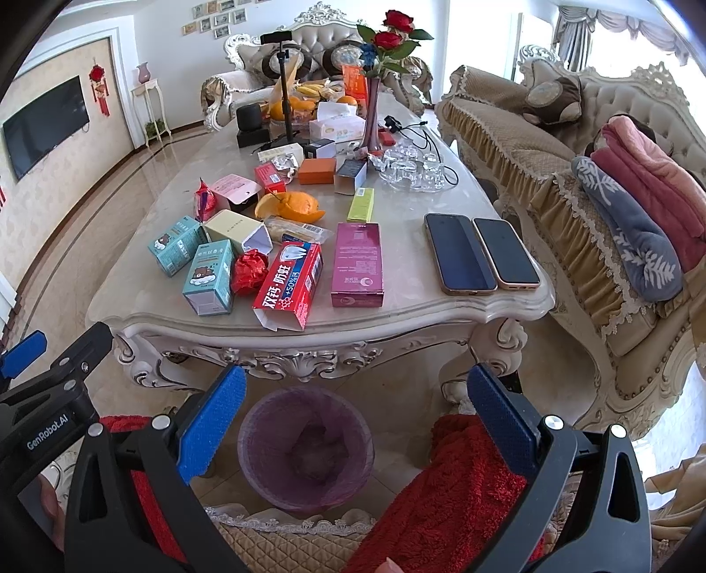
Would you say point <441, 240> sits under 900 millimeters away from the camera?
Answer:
yes
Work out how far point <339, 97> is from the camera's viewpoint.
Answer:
~859 millimeters
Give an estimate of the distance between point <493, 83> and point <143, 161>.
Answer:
~3534 millimeters
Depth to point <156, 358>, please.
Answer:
~416 millimeters
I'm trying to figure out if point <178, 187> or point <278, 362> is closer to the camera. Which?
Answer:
point <278, 362>
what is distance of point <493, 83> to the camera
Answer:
~1214 millimeters
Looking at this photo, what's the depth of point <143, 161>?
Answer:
~2156 millimeters
